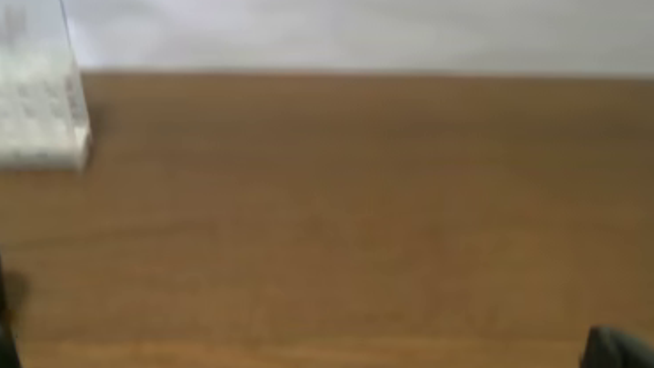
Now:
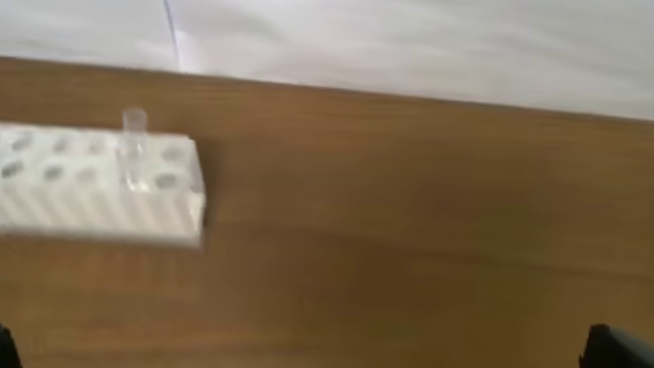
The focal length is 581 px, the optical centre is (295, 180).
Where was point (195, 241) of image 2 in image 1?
[78, 161]
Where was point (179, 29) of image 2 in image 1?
[71, 19]
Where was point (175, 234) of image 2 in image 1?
[59, 147]
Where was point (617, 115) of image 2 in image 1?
[463, 73]
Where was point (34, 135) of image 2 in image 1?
out of view
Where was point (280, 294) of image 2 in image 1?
[162, 193]
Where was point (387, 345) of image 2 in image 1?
[268, 220]
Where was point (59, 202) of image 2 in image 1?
out of view
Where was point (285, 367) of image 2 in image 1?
[165, 240]
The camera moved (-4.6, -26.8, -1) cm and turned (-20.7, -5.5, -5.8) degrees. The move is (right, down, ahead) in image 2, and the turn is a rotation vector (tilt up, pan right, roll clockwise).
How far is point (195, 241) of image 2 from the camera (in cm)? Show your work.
Same point in image 1: (78, 161)
Lens distortion: small
Without the rotation = (78, 161) rotated by (20.7, 5.5, 5.8) degrees = (138, -78)
Parallax in y = -78 - 241 = -319 px
Pixels from centre = -78 - 180 = -258 px
Depth = (focal length · move down - pixels from centre · move ahead) / parallax = (581 · (-26.8) - (-258) · (-1)) / (-319) = (-15570.8 - 258) / (-319) = -15828.8 / (-319) = 49.6 cm
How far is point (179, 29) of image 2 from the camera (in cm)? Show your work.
Same point in image 1: (71, 19)
Lens distortion: small
Without the rotation = (71, 19) rotated by (20.7, 5.5, 5.8) degrees = (128, -259)
Parallax in y = -259 - 29 = -288 px
Pixels from centre = -259 - 180 = -439 px
Depth = (focal length · move down - pixels from centre · move ahead) / parallax = (581 · (-26.8) - (-439) · (-1)) / (-288) = (-15570.8 - 439) / (-288) = -16009.8 / (-288) = 55.6 cm
